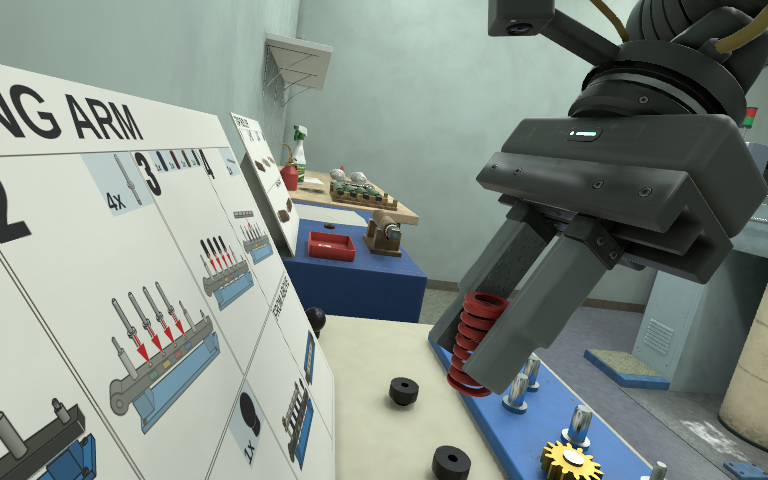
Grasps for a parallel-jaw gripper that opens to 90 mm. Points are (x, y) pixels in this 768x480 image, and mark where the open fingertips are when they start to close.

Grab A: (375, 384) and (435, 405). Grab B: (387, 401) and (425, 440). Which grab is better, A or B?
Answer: A

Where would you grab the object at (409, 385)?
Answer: [[378, 392], [426, 404]]

